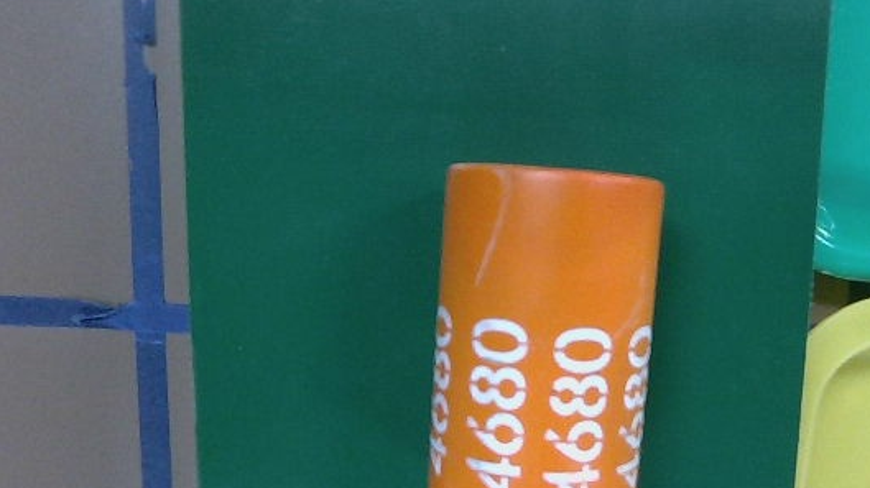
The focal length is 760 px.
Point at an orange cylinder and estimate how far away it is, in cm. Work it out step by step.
Pixel: (550, 248)
Edge pixels: (435, 364), (646, 382)
Span in the image = √((646 - 435)² + (382 - 364)²) = 212 px
Real span ≈ 4.2 cm
Depth = focal length × real span / span in the image = 760 × 4.2 / 212 = 15.1 cm
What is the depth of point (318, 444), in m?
0.187
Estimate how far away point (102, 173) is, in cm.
24.8
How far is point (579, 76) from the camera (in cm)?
17.7
